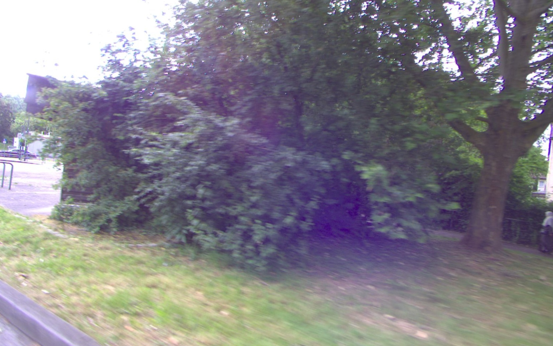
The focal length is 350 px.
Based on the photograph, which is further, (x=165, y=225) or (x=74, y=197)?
(x=74, y=197)

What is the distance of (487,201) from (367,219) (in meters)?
3.26

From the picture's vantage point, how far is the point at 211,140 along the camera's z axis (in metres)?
5.34

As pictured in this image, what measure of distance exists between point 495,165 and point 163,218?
8.70 m

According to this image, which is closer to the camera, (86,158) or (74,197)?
(86,158)

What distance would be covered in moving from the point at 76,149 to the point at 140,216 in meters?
2.17

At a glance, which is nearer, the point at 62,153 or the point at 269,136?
the point at 62,153

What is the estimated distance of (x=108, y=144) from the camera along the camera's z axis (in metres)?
7.53

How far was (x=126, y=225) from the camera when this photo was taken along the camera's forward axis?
6.92 metres

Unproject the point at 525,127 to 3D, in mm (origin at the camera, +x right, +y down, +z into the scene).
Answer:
(6793, -1197, 9509)

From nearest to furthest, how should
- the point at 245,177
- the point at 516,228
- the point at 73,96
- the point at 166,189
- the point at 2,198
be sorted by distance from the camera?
the point at 245,177 → the point at 166,189 → the point at 73,96 → the point at 2,198 → the point at 516,228

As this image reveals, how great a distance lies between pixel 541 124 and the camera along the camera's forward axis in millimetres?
9439

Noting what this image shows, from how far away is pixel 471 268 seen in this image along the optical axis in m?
7.03

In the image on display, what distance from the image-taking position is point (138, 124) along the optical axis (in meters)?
6.90

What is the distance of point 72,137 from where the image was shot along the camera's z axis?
7.80 meters

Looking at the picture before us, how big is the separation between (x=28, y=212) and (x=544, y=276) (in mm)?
10852

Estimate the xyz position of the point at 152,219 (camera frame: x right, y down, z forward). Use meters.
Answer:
(-2.70, 0.99, 7.66)

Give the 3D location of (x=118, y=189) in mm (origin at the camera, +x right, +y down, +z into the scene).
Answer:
(-3154, 314, 7028)

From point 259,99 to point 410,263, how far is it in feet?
14.5

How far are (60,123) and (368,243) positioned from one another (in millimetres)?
6889

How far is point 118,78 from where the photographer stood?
7.34 m

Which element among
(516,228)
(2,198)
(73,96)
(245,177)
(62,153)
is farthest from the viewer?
(516,228)

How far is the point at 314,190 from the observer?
625cm
